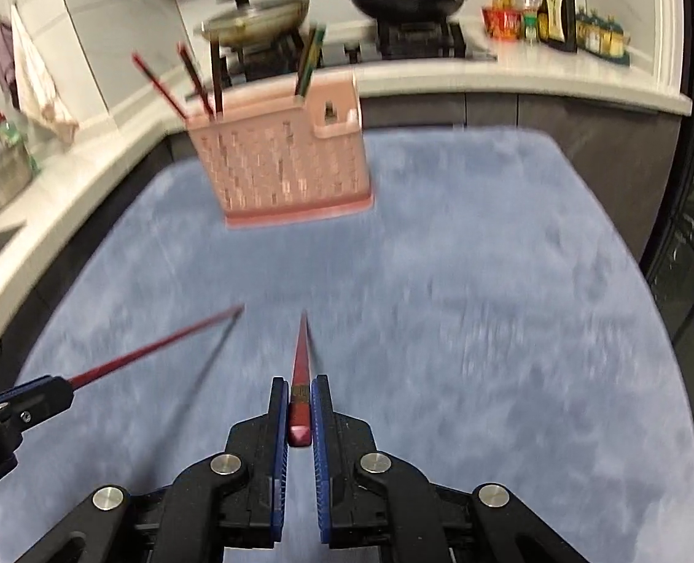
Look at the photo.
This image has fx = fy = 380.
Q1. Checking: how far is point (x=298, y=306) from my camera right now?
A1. 347 mm

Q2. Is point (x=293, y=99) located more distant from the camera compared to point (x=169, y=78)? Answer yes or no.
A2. no

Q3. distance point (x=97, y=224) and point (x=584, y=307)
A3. 722 mm

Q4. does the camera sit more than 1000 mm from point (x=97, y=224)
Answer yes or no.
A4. no

